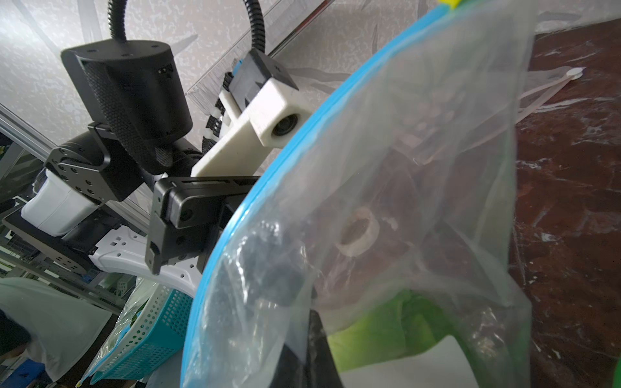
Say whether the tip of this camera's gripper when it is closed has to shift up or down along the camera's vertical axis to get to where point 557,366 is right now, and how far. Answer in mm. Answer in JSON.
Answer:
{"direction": "down", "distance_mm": 79}

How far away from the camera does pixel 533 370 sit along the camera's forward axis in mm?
183

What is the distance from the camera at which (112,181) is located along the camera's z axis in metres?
0.194

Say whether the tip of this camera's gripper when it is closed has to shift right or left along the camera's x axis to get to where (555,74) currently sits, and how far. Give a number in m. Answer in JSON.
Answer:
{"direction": "right", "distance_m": 0.416}

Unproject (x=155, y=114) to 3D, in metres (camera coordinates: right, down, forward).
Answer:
(-0.110, -0.056, 0.163)

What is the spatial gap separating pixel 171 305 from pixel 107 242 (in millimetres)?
336

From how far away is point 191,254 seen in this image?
156 mm

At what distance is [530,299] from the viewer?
21.2 centimetres

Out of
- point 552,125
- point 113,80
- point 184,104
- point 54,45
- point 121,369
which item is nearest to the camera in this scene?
point 113,80

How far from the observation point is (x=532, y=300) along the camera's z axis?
211mm

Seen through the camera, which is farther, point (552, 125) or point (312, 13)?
point (312, 13)

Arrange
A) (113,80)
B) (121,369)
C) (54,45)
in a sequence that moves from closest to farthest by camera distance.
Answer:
(113,80) < (54,45) < (121,369)

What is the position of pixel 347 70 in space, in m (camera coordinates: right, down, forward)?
(0.114, -0.302, 0.565)

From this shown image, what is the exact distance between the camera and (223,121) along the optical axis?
0.513 feet

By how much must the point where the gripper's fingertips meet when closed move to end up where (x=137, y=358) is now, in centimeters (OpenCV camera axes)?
(-40.8, 32.2, 43.9)

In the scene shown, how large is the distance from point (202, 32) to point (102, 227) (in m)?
0.433

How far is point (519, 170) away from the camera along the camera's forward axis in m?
0.302

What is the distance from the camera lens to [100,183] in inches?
7.55

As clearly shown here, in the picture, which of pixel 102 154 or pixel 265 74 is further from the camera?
pixel 102 154

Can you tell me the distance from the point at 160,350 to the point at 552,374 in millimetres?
718

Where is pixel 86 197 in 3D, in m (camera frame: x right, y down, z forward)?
(-0.214, 0.002, 0.215)

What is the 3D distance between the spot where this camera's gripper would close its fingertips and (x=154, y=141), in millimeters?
166

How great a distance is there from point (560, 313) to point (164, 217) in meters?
0.331

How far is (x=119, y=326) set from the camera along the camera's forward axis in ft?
1.796

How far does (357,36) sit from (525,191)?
46.9 centimetres

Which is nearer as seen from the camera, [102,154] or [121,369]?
[102,154]
